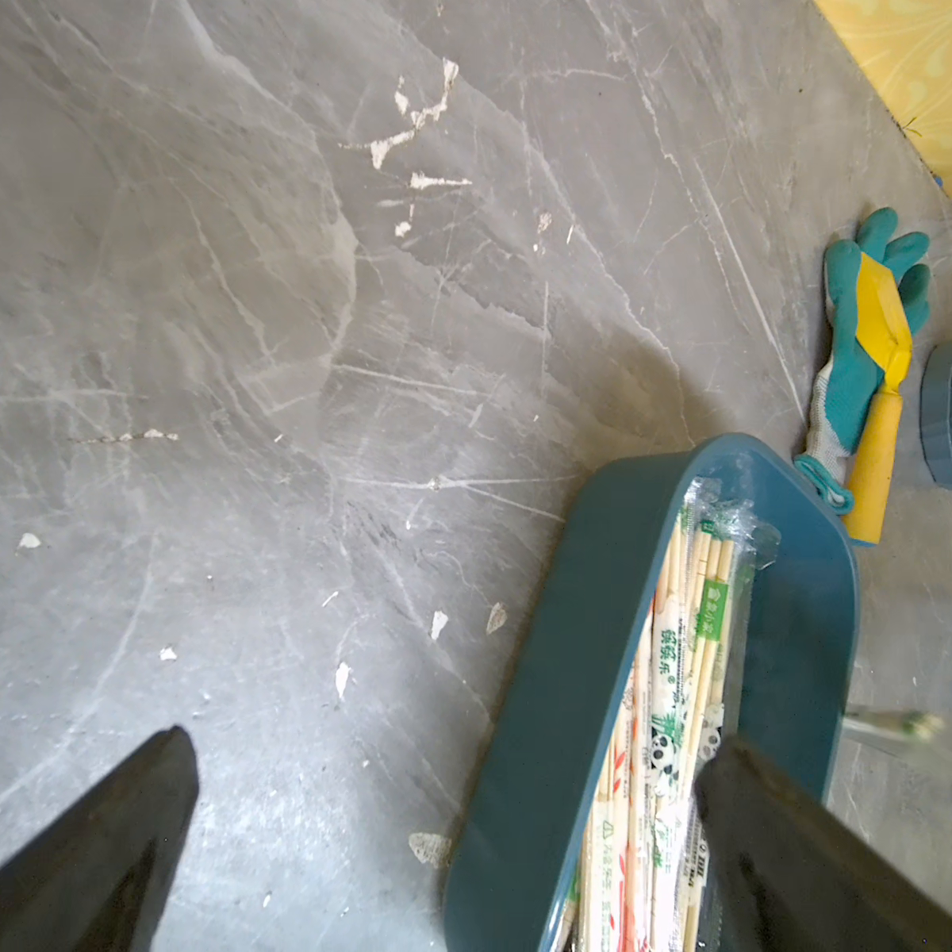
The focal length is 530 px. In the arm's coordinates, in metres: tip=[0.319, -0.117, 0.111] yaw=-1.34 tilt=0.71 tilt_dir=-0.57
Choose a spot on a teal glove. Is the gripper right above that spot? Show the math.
Teal glove: pixel (848, 378)
Spot straight below the gripper: (279, 623)
Gap right in the image ≈ 0.386 m
Gap up in the image ≈ 0.105 m
Image right, in the arm's axes = (cos(yaw), sin(yaw)) = (cos(-1.34), sin(-1.34)) = (0.229, -0.973)
Image up, in the arm's axes = (-sin(yaw), cos(yaw)) = (0.973, 0.229)
Move = gap right × image right + gap up × image up = 0.386 × (0.229, -0.973) + 0.105 × (0.973, 0.229) = (0.191, -0.352) m
New position = tip + move = (0.319, -0.117) + (0.191, -0.352) = (0.510, -0.469) m
Distance to move = √(0.191² + (-0.352)²) = 0.400 m
Lined up (within 0.02 m)? 0.400 ≥ 0.02, so no
